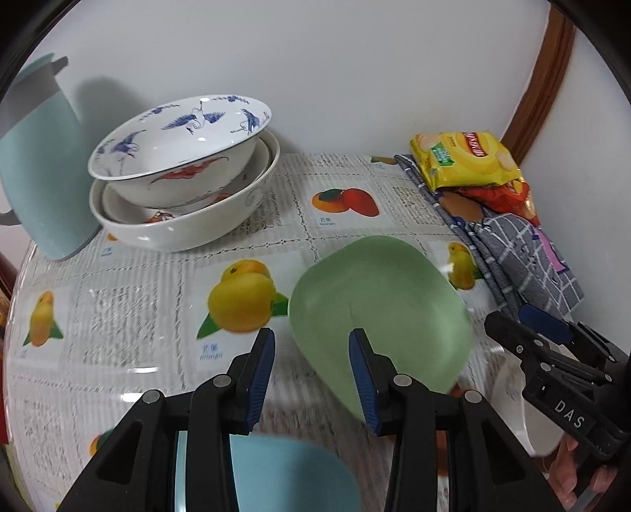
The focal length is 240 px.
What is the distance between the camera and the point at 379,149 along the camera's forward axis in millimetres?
369

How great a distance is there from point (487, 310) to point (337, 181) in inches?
9.80

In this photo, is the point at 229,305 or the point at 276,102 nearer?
the point at 229,305

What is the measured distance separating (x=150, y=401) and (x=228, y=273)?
146 mm

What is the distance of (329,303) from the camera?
7.71 inches

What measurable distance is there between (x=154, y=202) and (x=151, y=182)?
0.88 inches

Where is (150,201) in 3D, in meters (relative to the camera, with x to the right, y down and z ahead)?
(-0.122, -0.055, 0.148)

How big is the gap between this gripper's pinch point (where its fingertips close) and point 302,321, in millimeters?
45

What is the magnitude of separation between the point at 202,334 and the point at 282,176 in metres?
0.217

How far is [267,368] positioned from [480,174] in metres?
0.371

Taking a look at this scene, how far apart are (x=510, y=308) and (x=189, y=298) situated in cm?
34.1

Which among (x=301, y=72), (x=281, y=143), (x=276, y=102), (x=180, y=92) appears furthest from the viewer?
(x=281, y=143)

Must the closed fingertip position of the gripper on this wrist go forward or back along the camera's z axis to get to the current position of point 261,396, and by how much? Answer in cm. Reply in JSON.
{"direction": "back", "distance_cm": 5.3}

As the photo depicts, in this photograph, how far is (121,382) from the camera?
0.133m

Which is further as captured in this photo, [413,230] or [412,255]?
[413,230]

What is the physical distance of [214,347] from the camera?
0.539 feet

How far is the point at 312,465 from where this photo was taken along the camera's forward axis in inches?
4.26

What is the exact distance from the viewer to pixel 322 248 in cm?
23.2

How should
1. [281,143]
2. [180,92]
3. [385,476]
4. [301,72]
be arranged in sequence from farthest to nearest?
[281,143]
[301,72]
[180,92]
[385,476]

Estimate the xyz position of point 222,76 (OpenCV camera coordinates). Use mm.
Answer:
(-110, -245, 209)

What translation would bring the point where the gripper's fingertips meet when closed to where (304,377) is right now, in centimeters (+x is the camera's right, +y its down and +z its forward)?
(-0.5, 4.1, 3.5)

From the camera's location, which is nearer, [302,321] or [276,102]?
[302,321]

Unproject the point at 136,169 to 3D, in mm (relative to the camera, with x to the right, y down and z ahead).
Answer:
(-194, -116, 198)

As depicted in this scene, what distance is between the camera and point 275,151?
20.4 cm

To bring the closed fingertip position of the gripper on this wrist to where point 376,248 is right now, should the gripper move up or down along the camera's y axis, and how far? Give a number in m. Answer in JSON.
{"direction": "up", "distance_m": 0.057}

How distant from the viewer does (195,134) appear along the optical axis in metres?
0.231

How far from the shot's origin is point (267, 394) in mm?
155
